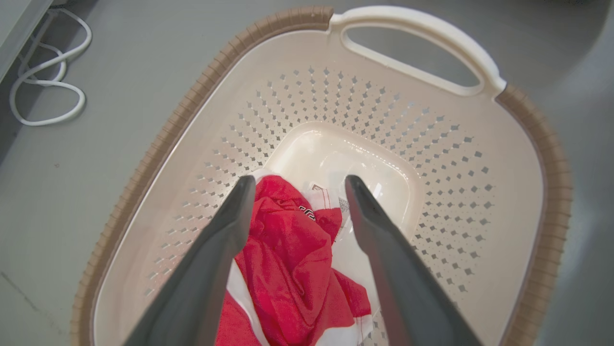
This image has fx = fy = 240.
### Can you tell how far the point at [166, 175] is from the camera, in centimeters?
approx. 17.6 centimeters

### Distance from camera: which is greater, the basket at [551, 158] or the red clothing at [288, 259]?
the red clothing

### Depth of the point at [118, 86] from the viewer, in centimeters?
approx. 36.0 centimeters

### Quick one: depth of the point at [159, 158], in centimeters?
approx. 16.5 centimeters

### From where this photo was taken, how far away is the point at [488, 202], in centimeters?
approx. 16.3 centimeters

### How far does the point at [272, 230] lie from the point of view of this shot, in centimeters?
approx. 23.6 centimeters

### Which of the point at [369, 307] and the point at [143, 265] is the camera farther from?
the point at [369, 307]

